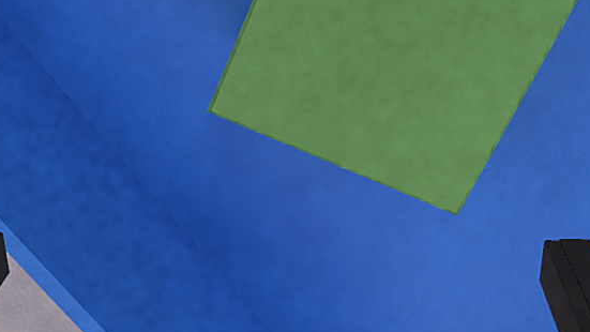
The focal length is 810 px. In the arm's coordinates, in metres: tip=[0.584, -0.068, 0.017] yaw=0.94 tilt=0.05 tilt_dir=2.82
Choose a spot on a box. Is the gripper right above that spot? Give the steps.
Box: pixel (410, 10)
Where the gripper would land: (307, 82)
Error right in the image: about 0.022 m
Error up in the image: about 0.028 m
Image right, in the arm's axes = (cos(yaw), sin(yaw)) = (cos(0.94), sin(0.94)) = (0.590, 0.808)
Image up, in the arm's axes = (-sin(yaw), cos(yaw)) = (-0.808, 0.590)
Move = error right * image right + error up * image up = 0.022 * (0.590, 0.808) + 0.028 * (-0.808, 0.590) = (-0.010, 0.034) m
Target = tip + move = (0.584, -0.068) + (-0.010, 0.034) = (0.574, -0.034) m
Length of the move = sqrt((-0.010)^2 + 0.034^2) = 0.035 m
Lined up (within 0.02 m)? 0.035 >= 0.02, so no
